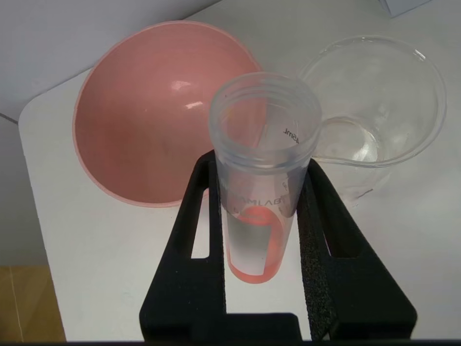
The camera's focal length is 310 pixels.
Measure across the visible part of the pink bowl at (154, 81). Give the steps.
Actual size: about 14.7 cm
Opposite edges: (103, 190), (203, 23)
Apparent size = sqrt((203 - 103)^2 + (190 - 23)^2) = 195 px
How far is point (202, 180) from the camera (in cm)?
11.5
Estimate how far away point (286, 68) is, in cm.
30.5
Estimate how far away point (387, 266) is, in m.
0.24
